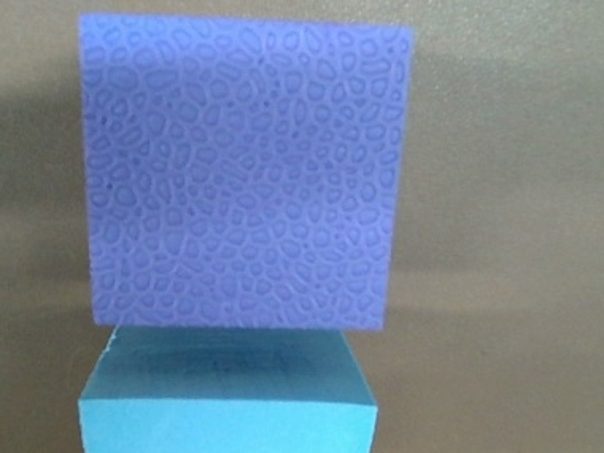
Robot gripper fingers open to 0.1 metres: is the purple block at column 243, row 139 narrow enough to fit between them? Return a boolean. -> True
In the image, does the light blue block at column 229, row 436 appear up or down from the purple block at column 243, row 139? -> Down
